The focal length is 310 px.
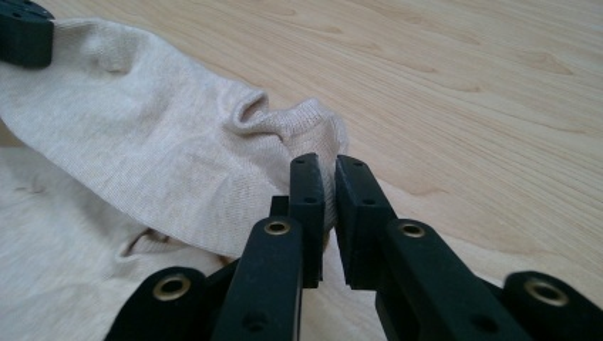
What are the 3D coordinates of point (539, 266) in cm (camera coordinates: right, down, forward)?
(10.9, 4.3, 13.9)

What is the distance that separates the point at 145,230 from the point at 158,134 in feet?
0.131

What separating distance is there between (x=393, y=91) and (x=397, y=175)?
7.1 centimetres

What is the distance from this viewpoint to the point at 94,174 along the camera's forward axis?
113 millimetres

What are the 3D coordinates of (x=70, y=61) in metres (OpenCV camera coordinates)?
(-0.107, -0.051, 0.143)

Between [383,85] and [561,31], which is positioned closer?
[383,85]

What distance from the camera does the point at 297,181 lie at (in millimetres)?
89

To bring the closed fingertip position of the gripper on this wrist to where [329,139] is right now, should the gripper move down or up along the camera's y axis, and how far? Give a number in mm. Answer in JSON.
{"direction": "up", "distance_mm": 21}

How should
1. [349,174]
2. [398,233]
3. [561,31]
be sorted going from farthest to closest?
[561,31] > [349,174] > [398,233]

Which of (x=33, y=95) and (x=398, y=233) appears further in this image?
(x=33, y=95)

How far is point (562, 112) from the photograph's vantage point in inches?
7.87

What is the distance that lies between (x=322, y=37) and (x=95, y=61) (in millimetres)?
166

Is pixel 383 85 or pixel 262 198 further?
pixel 383 85

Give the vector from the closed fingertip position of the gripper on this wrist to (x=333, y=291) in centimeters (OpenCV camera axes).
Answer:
(0.5, 4.4, 2.1)

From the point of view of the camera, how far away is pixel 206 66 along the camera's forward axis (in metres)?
0.228

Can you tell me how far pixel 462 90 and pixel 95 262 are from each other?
23.2 cm

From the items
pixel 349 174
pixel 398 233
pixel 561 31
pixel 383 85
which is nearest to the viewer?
pixel 398 233

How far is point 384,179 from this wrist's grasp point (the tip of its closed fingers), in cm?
6.7

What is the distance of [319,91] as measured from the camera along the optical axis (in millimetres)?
211

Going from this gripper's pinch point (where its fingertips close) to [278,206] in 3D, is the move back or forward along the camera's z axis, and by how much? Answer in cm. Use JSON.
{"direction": "back", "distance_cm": 2.4}

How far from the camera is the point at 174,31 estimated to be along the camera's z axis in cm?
25.6

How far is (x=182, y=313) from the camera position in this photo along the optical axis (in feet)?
0.175

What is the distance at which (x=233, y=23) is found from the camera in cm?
26.5

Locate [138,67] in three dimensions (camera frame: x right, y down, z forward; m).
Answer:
(-0.078, -0.050, 0.148)

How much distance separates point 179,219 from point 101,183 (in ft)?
0.106

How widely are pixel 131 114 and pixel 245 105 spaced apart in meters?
0.048

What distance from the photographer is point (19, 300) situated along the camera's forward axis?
0.363 feet
